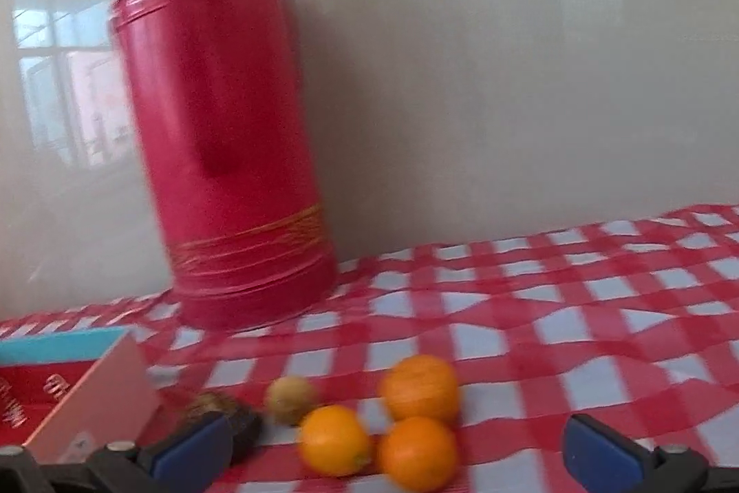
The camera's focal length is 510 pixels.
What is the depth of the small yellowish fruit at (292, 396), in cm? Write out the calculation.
Real size ≈ 3.1 cm
Edge pixels: (269, 419), (310, 380)
Size in pixels = √((310 − 269)² + (419 − 380)²) = 57 px
Distance from the camera = focal length × real size / size in pixels = 510 × 3.1 / 57 = 27.7 cm
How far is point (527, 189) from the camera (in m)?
0.50
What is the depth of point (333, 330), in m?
0.36
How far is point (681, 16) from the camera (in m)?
0.42
